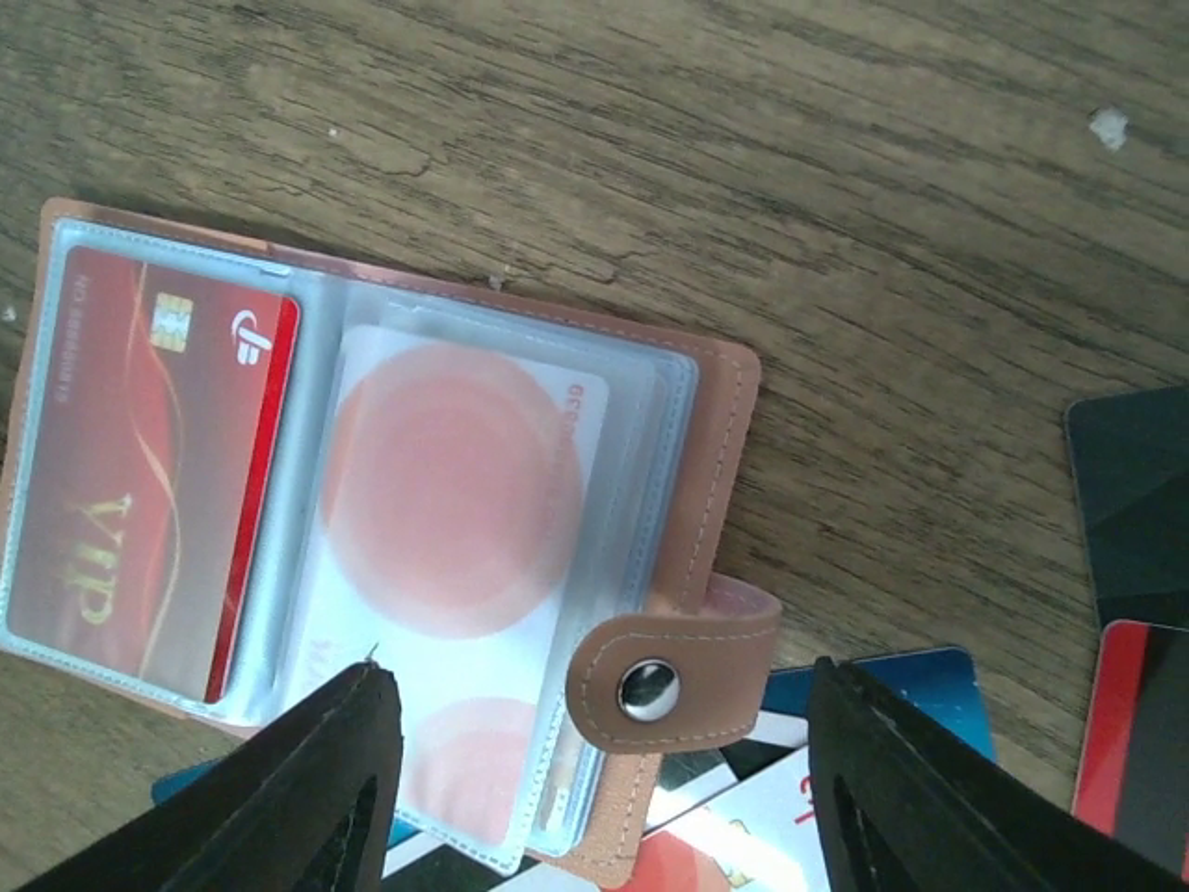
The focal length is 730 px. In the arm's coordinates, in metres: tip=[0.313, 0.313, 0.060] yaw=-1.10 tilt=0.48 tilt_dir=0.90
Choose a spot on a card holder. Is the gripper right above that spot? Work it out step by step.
Card holder: pixel (666, 394)
Going straight down, the gripper lands at: (602, 707)
Error right in the image ≈ 0.005 m
Error up in the image ≈ 0.042 m
Image right, in the arm's axes = (cos(yaw), sin(yaw)) = (cos(-1.10), sin(-1.10)) = (0.454, -0.891)
Image up, in the arm's axes = (-sin(yaw), cos(yaw)) = (0.891, 0.454)
Move = error right * image right + error up * image up = 0.005 * (0.454, -0.891) + 0.042 * (0.891, 0.454) = (0.040, 0.015) m
Target = tip + move = (0.313, 0.313) + (0.040, 0.015) = (0.353, 0.328) m
Distance to move = sqrt(0.040^2 + 0.015^2) = 0.043 m
Lined up (within 0.02 m)? 0.043 >= 0.02, so no
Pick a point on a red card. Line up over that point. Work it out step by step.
Red card: pixel (168, 380)
Going straight down, the gripper lands at: (602, 707)
Error right in the image ≈ -0.096 m
Error up in the image ≈ 0.047 m
Image right, in the arm's axes = (cos(yaw), sin(yaw)) = (cos(-1.10), sin(-1.10)) = (0.454, -0.891)
Image up, in the arm's axes = (-sin(yaw), cos(yaw)) = (0.891, 0.454)
Move = error right * image right + error up * image up = -0.096 * (0.454, -0.891) + 0.047 * (0.891, 0.454) = (-0.002, 0.107) m
Target = tip + move = (0.313, 0.313) + (-0.002, 0.107) = (0.311, 0.420) m
Distance to move = sqrt((-0.002)^2 + 0.107^2) = 0.107 m
Lined up before the move (within 0.02 m)? 0.107 >= 0.02, so no
